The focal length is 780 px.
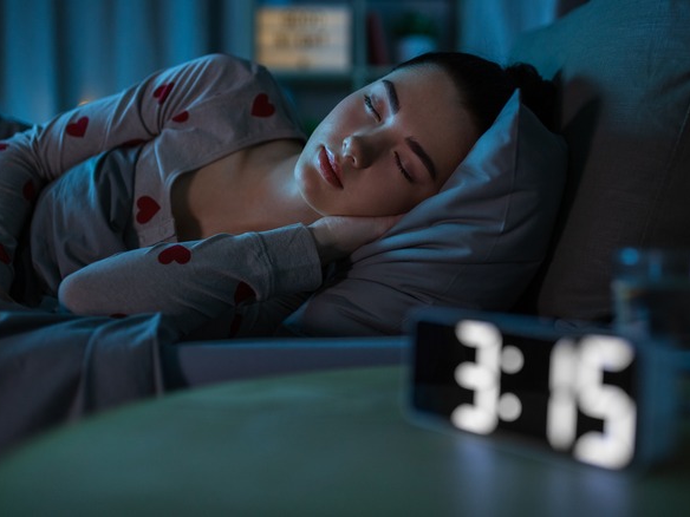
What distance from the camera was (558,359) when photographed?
0.44 m

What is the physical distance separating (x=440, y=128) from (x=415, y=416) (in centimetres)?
71

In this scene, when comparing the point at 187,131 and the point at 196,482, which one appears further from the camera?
the point at 187,131

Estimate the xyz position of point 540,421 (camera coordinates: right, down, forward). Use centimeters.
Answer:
(11, 9, 43)

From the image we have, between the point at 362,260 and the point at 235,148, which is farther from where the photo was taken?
the point at 235,148

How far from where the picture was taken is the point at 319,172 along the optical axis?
1123mm

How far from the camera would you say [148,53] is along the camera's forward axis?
3.11m

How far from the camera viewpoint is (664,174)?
3.23 feet

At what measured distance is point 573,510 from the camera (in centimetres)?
37

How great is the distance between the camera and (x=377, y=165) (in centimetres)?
110

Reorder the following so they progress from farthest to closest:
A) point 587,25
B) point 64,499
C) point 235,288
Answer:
point 587,25
point 235,288
point 64,499

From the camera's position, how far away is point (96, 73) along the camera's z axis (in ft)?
10.2

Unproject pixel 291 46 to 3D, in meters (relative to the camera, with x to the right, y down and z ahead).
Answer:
(-0.21, -0.83, 3.03)

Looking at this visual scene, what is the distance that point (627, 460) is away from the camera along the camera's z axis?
0.40 metres

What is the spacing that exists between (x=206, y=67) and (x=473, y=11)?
2.07m

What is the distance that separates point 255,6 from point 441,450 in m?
2.85

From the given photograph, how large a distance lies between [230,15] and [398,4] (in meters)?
0.69

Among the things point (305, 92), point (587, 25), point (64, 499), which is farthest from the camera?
point (305, 92)

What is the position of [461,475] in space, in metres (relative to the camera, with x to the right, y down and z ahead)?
(0.06, 0.11, 0.41)

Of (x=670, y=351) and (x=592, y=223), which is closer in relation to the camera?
(x=670, y=351)

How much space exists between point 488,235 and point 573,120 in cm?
29

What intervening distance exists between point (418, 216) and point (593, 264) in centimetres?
23

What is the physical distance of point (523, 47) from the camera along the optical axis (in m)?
1.47
